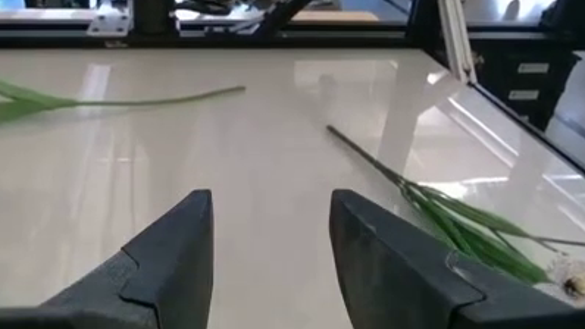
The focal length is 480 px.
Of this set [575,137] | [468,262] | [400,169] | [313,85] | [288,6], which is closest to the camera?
[468,262]

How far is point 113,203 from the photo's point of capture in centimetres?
33.5

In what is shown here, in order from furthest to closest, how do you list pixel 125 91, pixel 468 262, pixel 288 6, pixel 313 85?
1. pixel 288 6
2. pixel 313 85
3. pixel 125 91
4. pixel 468 262

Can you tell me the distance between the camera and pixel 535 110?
30.31 inches

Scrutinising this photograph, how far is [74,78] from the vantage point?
0.496 m

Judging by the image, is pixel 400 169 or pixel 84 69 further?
pixel 84 69

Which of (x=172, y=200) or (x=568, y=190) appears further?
(x=568, y=190)

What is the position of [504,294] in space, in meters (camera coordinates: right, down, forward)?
(0.027, 0.017, 0.067)

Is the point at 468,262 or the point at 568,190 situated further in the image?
the point at 568,190

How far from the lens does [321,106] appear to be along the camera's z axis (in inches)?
19.82

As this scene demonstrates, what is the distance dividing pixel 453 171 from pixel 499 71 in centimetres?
36.3

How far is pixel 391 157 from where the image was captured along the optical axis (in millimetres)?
431

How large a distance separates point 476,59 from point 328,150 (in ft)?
1.255

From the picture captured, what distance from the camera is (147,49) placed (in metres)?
0.589

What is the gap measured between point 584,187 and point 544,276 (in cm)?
18.9

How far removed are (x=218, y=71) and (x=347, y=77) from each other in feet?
0.506

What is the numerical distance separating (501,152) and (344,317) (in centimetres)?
26.2

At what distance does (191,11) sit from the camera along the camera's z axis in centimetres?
63.5

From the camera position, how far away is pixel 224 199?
13.95 inches

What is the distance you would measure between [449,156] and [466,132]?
0.185ft

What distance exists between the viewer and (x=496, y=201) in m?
0.394

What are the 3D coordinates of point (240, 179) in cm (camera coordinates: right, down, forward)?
(-4.3, 1.2, 37.8)

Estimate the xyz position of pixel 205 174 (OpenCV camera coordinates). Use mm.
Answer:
(-71, 7, 378)
